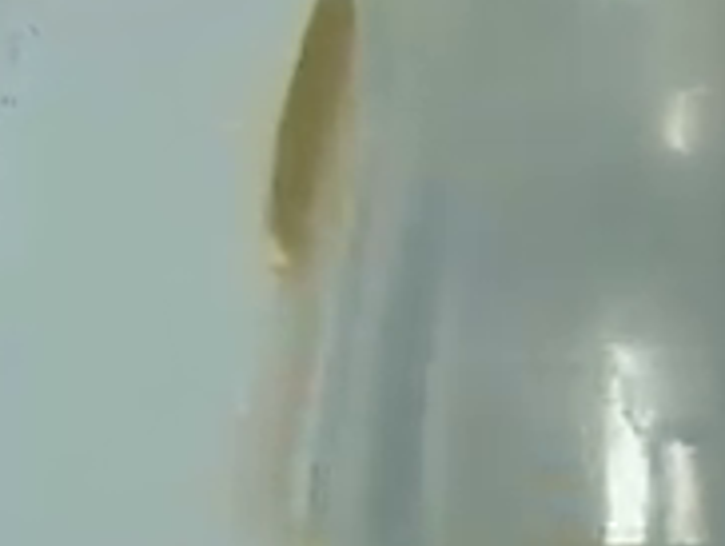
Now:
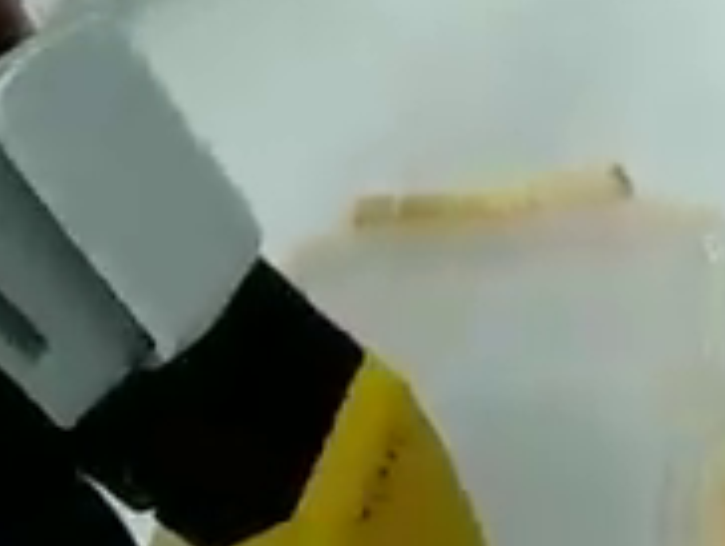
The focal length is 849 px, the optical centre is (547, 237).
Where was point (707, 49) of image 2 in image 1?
out of view
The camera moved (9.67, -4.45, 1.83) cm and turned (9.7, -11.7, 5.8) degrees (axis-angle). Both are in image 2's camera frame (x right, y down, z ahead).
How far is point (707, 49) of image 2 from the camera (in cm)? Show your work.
Match in image 1: out of view, so can't triangulate
Depth by eye ≈ 29.1 cm
